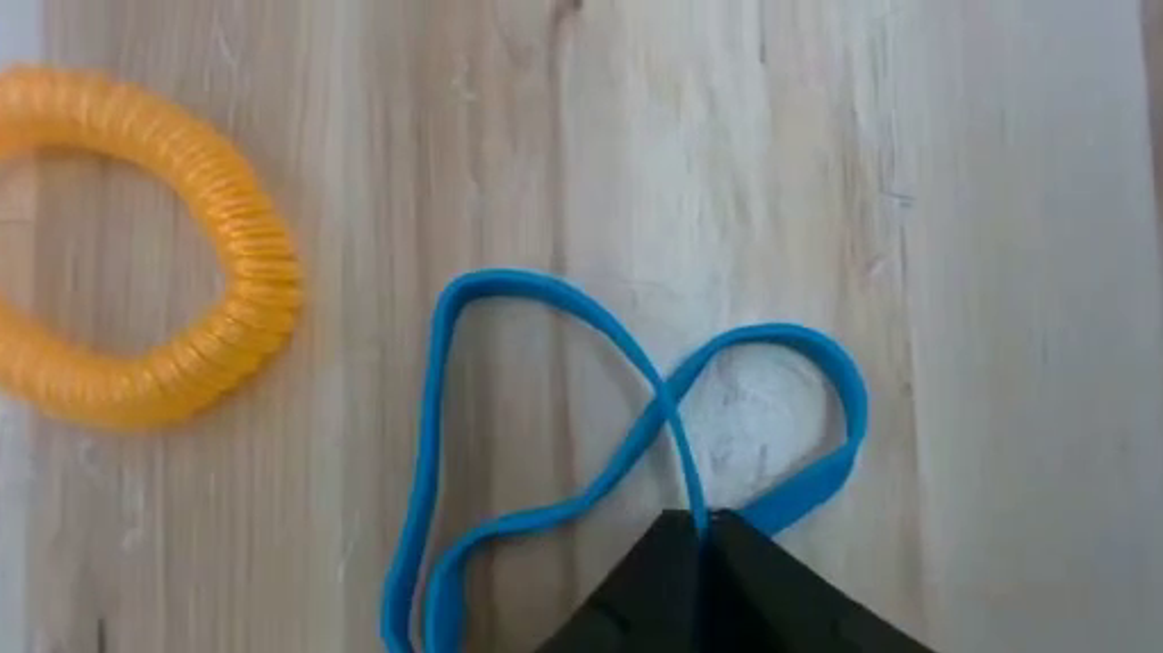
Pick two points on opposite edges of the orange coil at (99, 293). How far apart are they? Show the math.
Real size ≈ 4.6 cm
Endpoints: (99, 76), (99, 424)
Size in pixels = 424 - 76 = 348 px
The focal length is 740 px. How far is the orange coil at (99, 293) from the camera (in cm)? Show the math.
Depth = focal length · real size / size in pixels = 740 · 4.6 / 348 = 9.8 cm
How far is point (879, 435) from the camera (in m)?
0.107
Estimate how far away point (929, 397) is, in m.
0.108
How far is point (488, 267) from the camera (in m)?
0.103
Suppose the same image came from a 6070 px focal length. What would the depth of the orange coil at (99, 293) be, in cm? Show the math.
Depth = focal length · real size / size in pixels = 6070 · 4.6 / 348 = 80.2 cm
